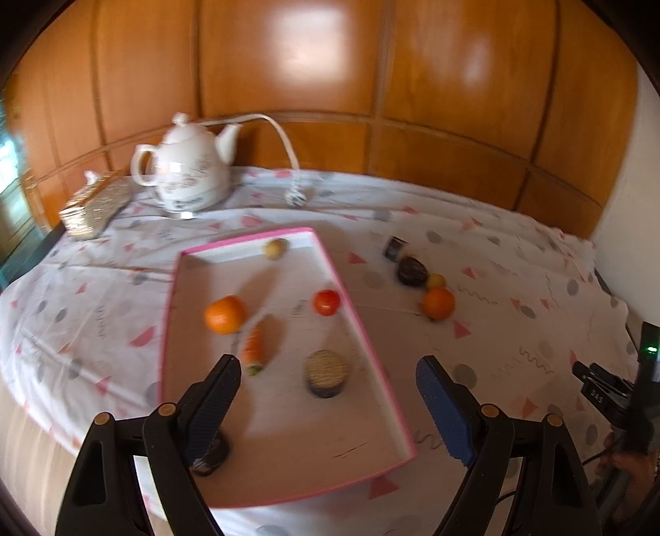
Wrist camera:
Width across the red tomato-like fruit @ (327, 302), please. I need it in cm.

~3.0 centimeters

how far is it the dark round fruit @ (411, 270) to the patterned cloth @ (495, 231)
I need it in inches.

~9.9 inches

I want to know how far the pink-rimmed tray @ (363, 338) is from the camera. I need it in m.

~0.221 meters

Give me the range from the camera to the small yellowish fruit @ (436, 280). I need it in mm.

~304 millimeters

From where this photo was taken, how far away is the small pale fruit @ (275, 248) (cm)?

~31.9 centimeters

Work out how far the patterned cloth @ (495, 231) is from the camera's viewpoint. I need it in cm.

~40.4 centimeters

